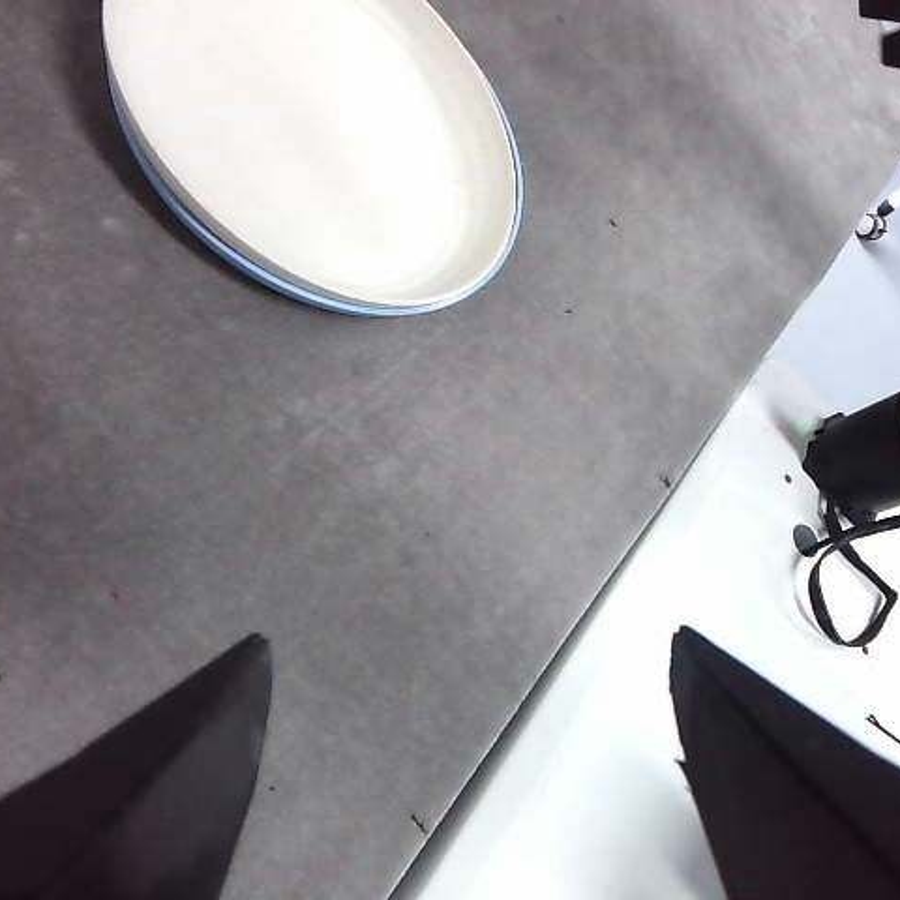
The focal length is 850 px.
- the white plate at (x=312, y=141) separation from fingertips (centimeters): 34
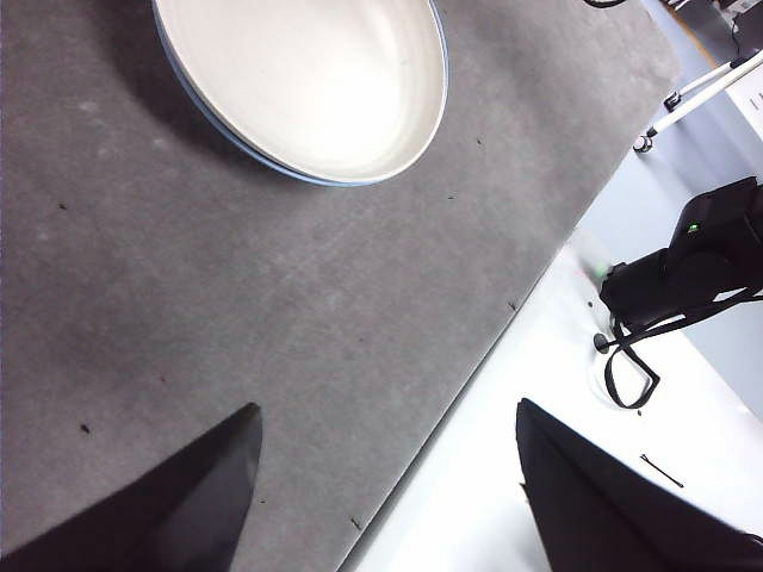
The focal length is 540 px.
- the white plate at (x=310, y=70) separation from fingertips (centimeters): 34
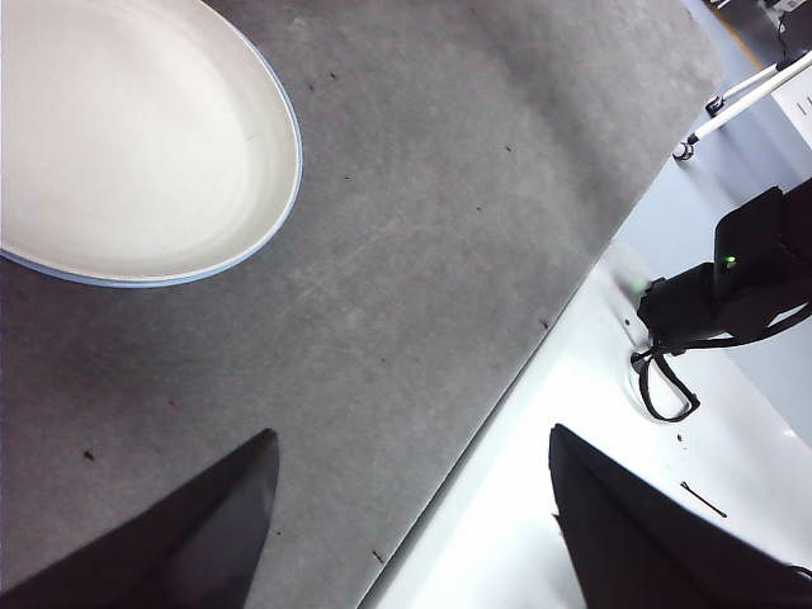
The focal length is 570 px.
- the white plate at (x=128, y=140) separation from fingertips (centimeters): 28
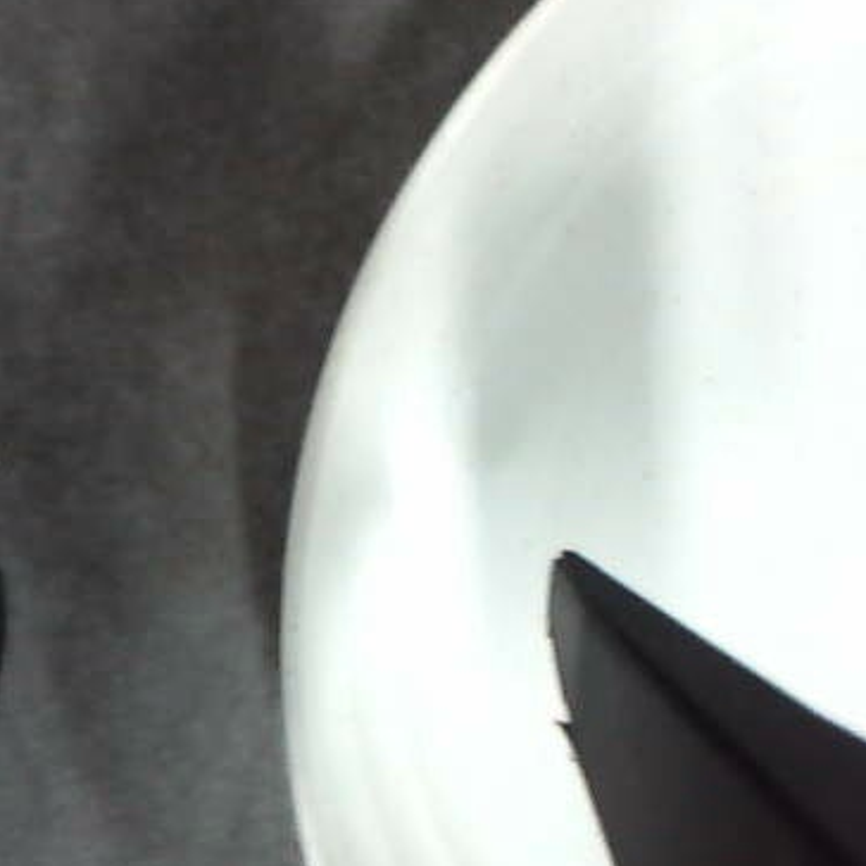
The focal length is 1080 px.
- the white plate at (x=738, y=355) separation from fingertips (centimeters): 7
